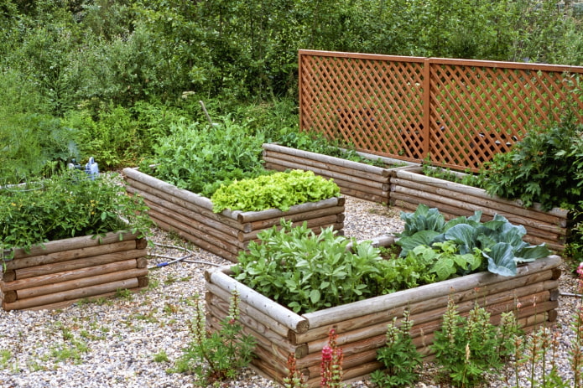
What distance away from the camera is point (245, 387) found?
3924 mm

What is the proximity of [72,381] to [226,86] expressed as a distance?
753cm

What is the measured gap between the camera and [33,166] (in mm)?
7609

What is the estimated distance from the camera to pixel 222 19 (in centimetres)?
1088

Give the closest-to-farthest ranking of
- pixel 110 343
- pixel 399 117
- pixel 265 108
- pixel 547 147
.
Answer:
pixel 110 343 < pixel 547 147 < pixel 399 117 < pixel 265 108

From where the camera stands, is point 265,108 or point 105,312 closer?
point 105,312

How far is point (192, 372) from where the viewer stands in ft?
13.5

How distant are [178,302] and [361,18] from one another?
722 centimetres

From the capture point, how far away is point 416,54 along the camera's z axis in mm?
11016

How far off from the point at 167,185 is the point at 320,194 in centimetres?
160

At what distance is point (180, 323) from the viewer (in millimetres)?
4875

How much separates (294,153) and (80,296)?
413cm

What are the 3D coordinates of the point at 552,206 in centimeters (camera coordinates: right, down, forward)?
(224, 11, 594)

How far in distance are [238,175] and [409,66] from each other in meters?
2.90

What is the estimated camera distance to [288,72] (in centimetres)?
1130

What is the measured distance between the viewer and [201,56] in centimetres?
1078

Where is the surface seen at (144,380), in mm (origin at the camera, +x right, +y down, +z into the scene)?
(-864, 1096, 4066)

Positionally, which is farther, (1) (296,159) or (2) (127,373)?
(1) (296,159)

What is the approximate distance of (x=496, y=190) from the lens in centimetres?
631

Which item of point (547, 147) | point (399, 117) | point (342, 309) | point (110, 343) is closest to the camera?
point (342, 309)

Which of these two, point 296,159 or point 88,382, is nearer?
point 88,382

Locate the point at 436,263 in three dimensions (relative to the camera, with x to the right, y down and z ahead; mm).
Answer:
(927, 445, 4414)

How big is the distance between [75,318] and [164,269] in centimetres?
114
